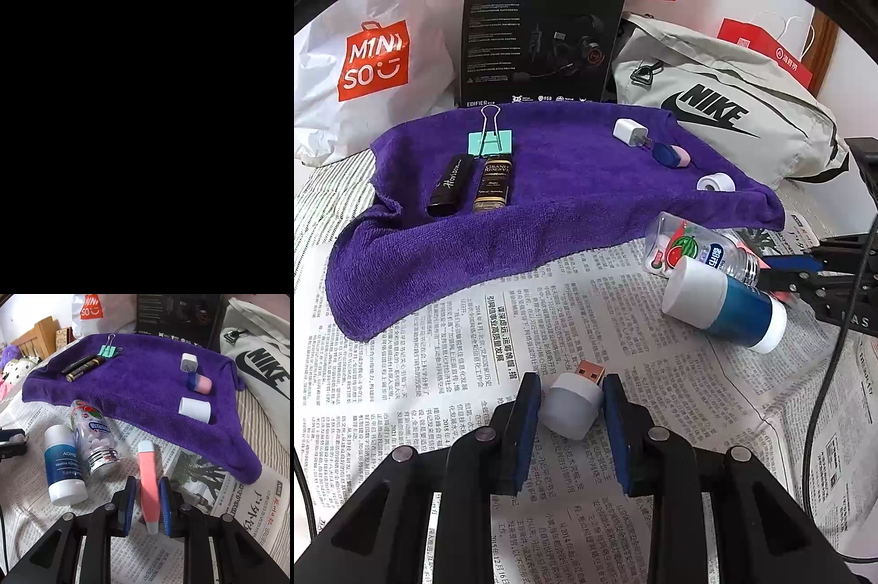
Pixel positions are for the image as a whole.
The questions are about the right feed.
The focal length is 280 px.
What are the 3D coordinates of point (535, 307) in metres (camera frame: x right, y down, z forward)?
(-0.027, 0.008, 0.147)

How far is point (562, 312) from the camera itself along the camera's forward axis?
0.486ft

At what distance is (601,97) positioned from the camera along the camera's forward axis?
1.144ft

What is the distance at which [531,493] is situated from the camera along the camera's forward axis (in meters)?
0.089

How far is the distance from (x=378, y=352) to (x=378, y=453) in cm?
5.3

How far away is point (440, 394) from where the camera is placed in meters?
0.108

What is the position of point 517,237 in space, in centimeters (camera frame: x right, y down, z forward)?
(-3.6, -2.9, 14.1)

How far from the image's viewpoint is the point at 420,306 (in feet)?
0.429

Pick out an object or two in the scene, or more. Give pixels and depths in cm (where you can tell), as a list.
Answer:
- white bag [364,68]
- black box [539,50]
- newspaper [449,360]: 11.9 cm
- small bottle [492,183]: 18.3 cm
- USB light [575,402]: 10.3 cm
- grey bag [723,108]: 28.6 cm

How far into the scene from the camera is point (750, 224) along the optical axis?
23.9 cm

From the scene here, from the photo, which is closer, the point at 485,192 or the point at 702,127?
the point at 485,192

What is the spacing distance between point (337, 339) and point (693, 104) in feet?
1.508

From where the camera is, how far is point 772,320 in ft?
0.436

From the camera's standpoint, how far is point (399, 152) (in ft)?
0.592

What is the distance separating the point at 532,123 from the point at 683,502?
33.5 centimetres

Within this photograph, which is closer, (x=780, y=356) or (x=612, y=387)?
(x=612, y=387)

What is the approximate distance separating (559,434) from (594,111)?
1.103ft

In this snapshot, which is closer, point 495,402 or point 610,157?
point 495,402
